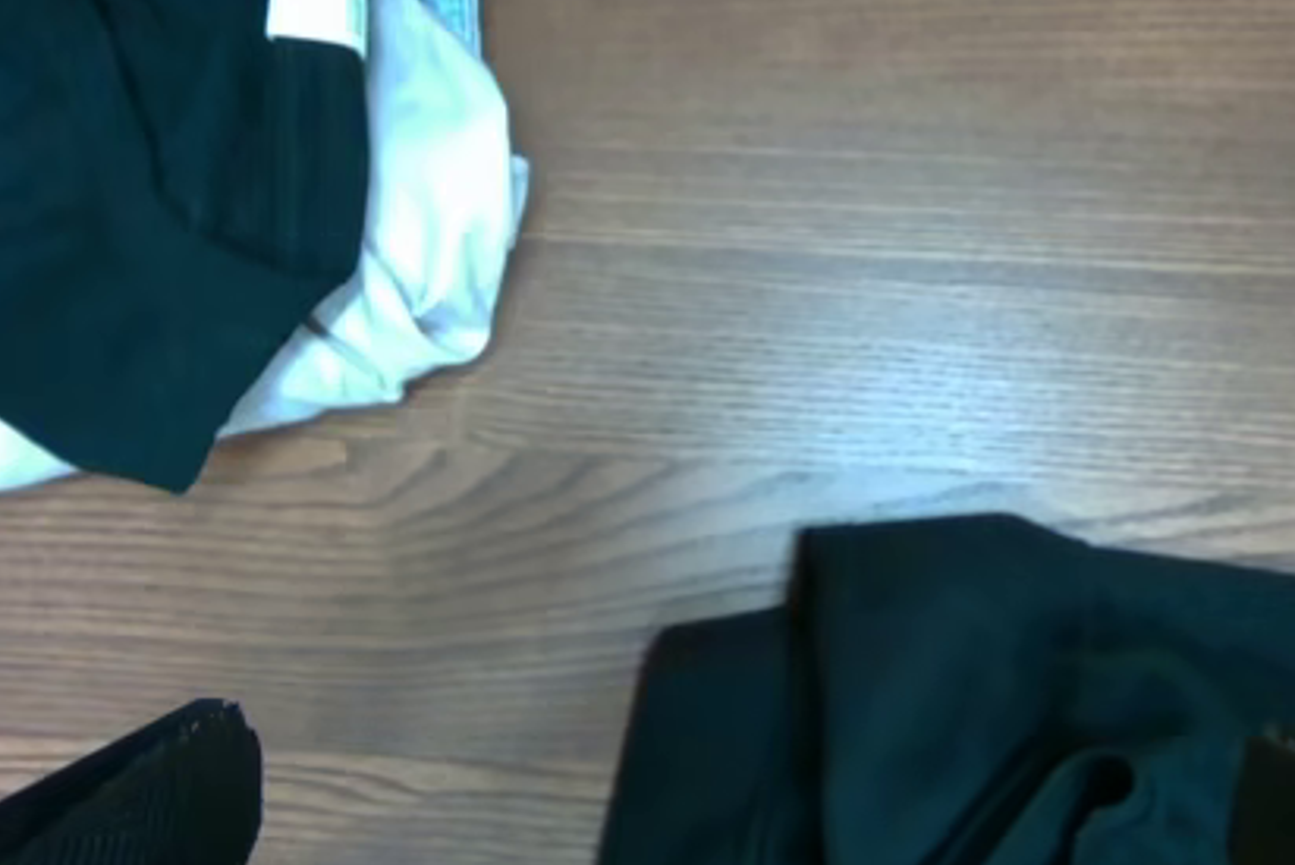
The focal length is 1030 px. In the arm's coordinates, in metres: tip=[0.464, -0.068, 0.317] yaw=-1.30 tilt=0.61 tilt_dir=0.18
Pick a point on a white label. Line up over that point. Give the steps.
White label: at (319, 4)
Where the gripper would land: (698, 605)
Gap right in the picture ≈ -0.126 m
Gap up in the picture ≈ 0.194 m
Picture right, in the arm's axes = (cos(yaw), sin(yaw)) = (cos(-1.30), sin(-1.30)) = (0.267, -0.964)
Picture up, in the arm's axes = (-sin(yaw), cos(yaw)) = (0.964, 0.267)
Move = gap right × picture right + gap up × picture up = -0.126 × (0.267, -0.964) + 0.194 × (0.964, 0.267) = (0.153, 0.173) m
Goal = tip + move = (0.464, -0.068) + (0.153, 0.173) = (0.617, 0.105) m
Length of the move = √(0.153² + 0.173²) = 0.231 m
Lined up before moving (within 0.02 m)? 0.231 ≥ 0.02, so no
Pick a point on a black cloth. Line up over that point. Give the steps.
Black cloth: at (61, 165)
Where the gripper would land: (698, 605)
Gap right in the picture ≈ -0.202 m
Gap up in the picture ≈ 0.139 m
Picture right, in the arm's axes = (cos(yaw), sin(yaw)) = (cos(-1.30), sin(-1.30)) = (0.267, -0.964)
Picture up, in the arm's axes = (-sin(yaw), cos(yaw)) = (0.964, 0.267)
Move = gap right × picture right + gap up × picture up = -0.202 × (0.267, -0.964) + 0.139 × (0.964, 0.267) = (0.080, 0.232) m
Goal = tip + move = (0.464, -0.068) + (0.080, 0.232) = (0.544, 0.164) m
Length of the move = √(0.080² + 0.232²) = 0.245 m
Lined up before moving (within 0.02 m)? 0.245 ≥ 0.02, so no
